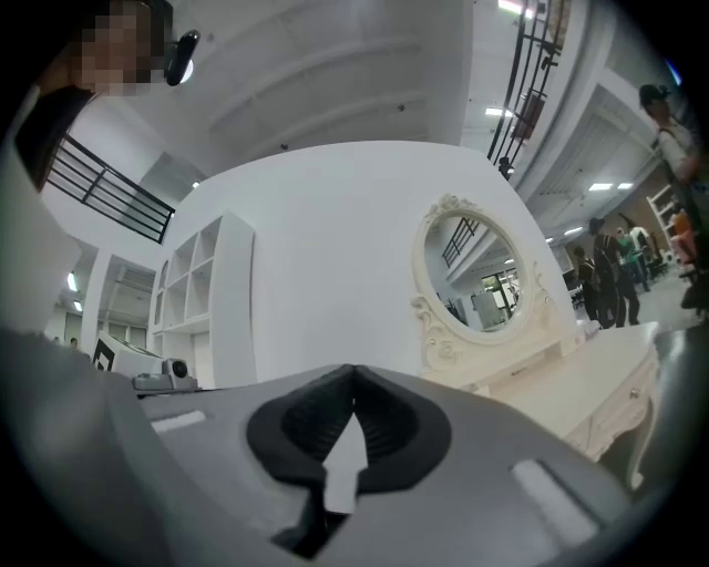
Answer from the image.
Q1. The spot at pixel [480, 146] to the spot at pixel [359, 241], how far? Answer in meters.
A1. Roughly 4.40 metres

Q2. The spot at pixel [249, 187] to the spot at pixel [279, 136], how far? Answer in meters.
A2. Roughly 4.15 metres

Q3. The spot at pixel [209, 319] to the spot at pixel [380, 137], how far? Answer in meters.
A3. Roughly 5.80 metres

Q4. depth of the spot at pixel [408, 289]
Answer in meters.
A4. Roughly 0.71 metres

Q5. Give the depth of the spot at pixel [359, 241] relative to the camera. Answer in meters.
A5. Roughly 0.84 metres

